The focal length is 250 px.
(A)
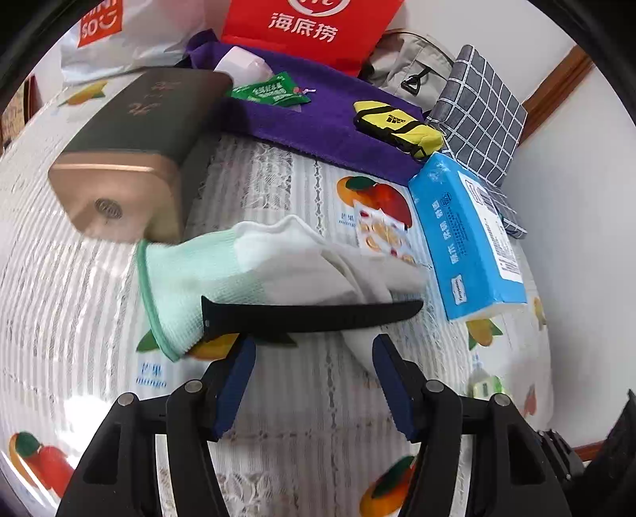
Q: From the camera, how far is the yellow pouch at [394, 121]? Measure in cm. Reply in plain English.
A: 22.3 centimetres or so.
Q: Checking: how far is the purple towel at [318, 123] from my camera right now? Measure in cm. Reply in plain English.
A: Its depth is about 17.4 centimetres.
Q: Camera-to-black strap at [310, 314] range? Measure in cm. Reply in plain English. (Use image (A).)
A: Maybe 11.9 centimetres.
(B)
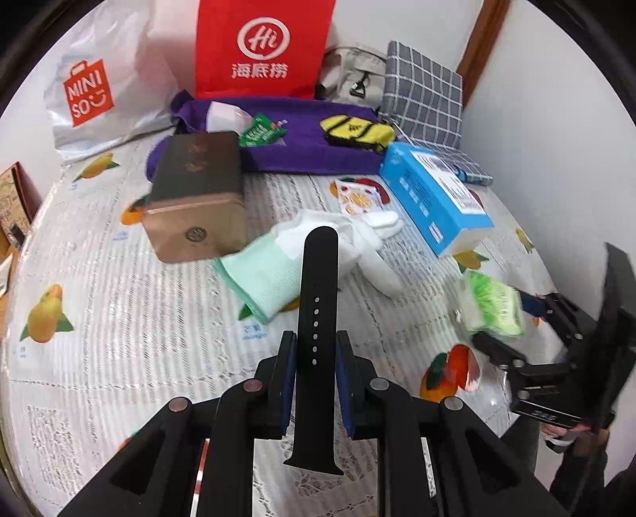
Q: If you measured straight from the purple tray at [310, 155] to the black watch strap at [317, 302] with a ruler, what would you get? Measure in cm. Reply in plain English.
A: Approximately 21.0 centimetres.
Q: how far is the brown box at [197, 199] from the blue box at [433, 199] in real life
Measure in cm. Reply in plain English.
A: About 23.6 centimetres apart.
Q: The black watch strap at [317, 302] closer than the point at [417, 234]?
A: yes
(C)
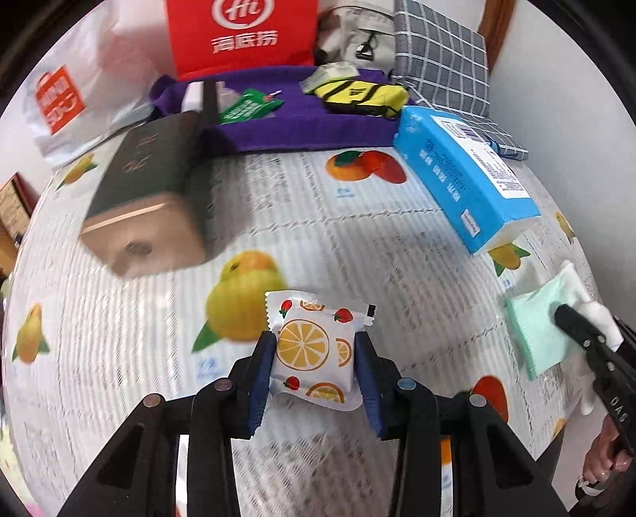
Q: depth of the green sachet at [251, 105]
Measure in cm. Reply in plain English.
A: Roughly 23.5 centimetres from the viewpoint.
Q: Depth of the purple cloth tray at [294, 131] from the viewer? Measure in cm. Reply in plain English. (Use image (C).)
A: 20.0 centimetres, roughly.
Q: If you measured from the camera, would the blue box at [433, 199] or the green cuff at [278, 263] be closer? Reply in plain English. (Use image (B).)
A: The green cuff is closer to the camera.
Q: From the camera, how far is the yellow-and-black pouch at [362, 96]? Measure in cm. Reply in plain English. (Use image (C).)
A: That's 21.7 centimetres.
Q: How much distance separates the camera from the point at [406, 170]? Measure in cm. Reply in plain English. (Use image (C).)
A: Approximately 22.6 centimetres.
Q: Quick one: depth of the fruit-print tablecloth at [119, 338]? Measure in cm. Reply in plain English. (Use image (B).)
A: 14.2 centimetres, roughly.
